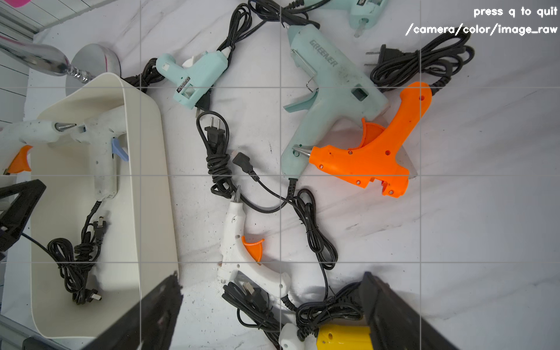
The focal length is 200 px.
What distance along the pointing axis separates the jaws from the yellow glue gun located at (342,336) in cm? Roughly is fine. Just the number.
6

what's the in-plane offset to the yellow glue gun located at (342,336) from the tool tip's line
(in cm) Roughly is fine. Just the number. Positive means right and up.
+8, -16

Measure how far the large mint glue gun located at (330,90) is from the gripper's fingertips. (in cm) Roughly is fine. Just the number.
21

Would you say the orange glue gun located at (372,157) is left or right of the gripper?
right

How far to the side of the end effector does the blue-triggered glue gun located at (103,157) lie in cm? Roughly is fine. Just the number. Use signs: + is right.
-31

